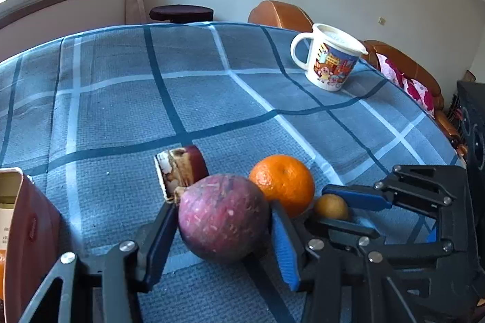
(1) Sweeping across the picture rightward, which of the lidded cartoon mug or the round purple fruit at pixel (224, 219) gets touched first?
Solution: The round purple fruit
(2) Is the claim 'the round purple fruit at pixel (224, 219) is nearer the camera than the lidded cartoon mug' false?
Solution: No
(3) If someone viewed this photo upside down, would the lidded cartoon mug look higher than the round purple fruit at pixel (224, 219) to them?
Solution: No
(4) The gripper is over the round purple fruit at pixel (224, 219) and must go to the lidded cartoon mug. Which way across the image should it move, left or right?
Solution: Right
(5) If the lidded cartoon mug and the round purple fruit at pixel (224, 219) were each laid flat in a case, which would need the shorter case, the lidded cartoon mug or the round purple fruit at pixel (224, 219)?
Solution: The round purple fruit
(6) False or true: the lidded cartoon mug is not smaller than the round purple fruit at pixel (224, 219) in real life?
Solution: True
